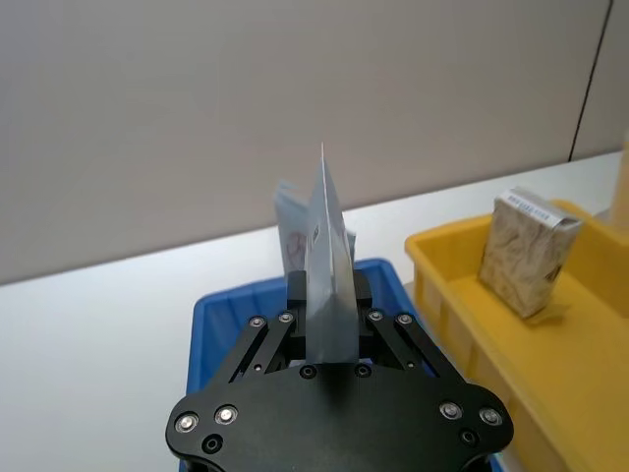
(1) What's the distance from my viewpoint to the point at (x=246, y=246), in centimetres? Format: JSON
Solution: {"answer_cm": 51.5}
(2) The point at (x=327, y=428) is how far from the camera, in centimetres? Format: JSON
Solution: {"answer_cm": 10.3}
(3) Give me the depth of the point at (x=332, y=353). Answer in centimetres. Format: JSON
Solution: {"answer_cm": 13.5}
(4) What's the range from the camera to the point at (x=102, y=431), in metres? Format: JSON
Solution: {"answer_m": 0.325}
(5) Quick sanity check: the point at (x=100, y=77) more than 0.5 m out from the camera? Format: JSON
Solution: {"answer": false}
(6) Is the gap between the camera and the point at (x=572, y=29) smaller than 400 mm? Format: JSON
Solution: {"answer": false}
